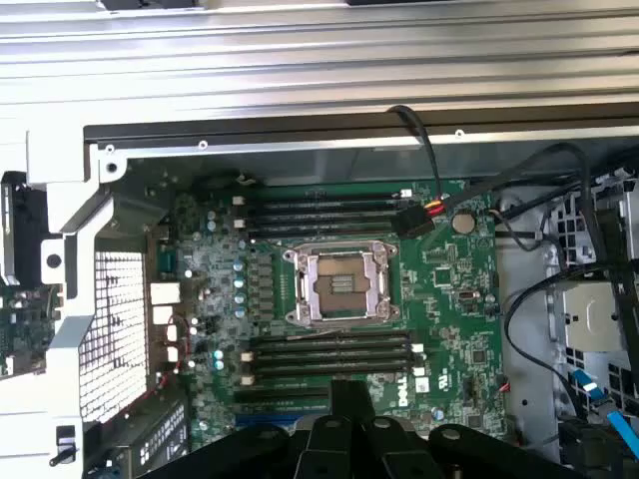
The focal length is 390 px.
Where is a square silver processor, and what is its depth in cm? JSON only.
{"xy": [342, 289], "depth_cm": 35.5}
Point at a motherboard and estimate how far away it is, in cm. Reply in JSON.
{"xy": [305, 293], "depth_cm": 35.3}
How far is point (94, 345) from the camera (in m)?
0.229
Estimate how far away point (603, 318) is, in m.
0.273
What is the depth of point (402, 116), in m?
0.209
